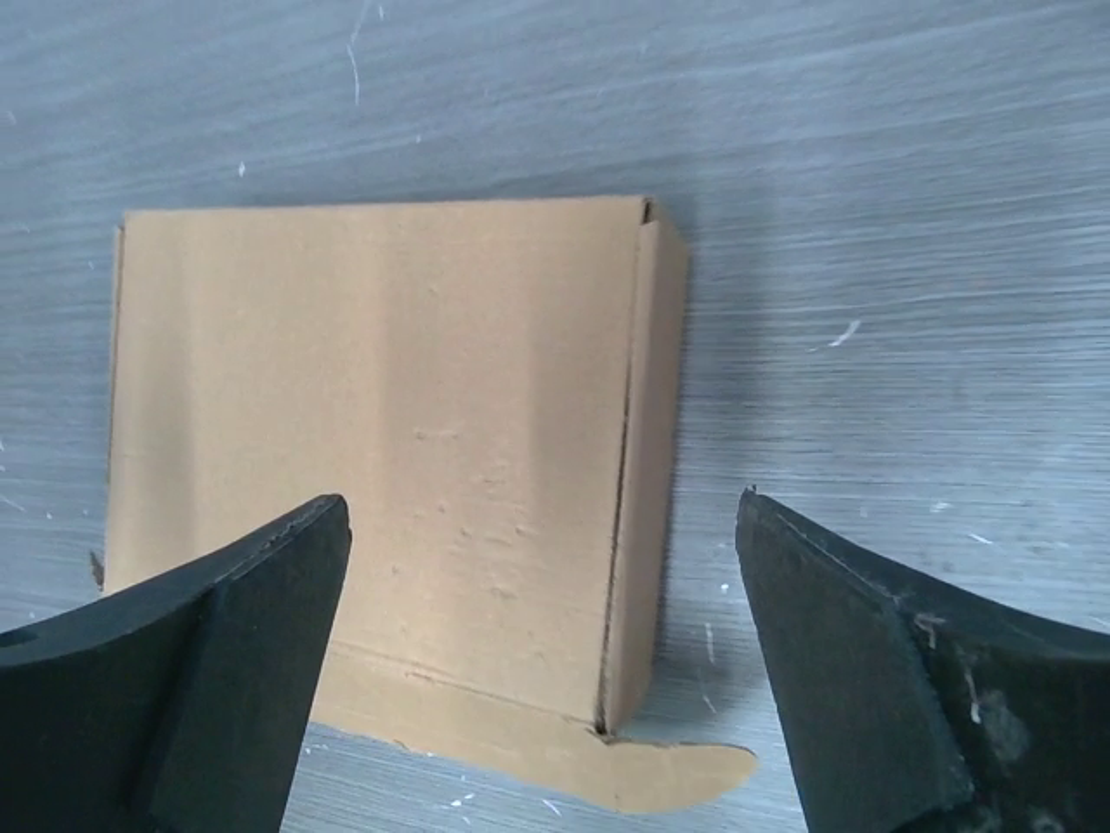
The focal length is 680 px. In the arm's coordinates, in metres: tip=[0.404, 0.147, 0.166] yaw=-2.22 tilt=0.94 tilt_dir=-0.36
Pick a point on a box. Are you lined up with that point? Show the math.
Box: at (457, 365)
Spot straight below the gripper: (637, 479)
Offset right in the picture ≈ -0.066 m
Offset up in the picture ≈ 0.040 m
Picture right, in the arm's axes = (cos(yaw), sin(yaw)) = (cos(-2.22), sin(-2.22)) = (-0.605, -0.797)
Picture up, in the arm's axes = (-sin(yaw), cos(yaw)) = (0.797, -0.605)
Move = offset right × picture right + offset up × picture up = -0.066 × (-0.605, -0.797) + 0.040 × (0.797, -0.605) = (0.072, 0.028) m
Target = tip + move = (0.404, 0.147) + (0.072, 0.028) = (0.476, 0.175) m
Distance to move = √(0.072² + 0.028²) = 0.077 m
Lined up (within 0.02 m)? 0.077 ≥ 0.02, so no
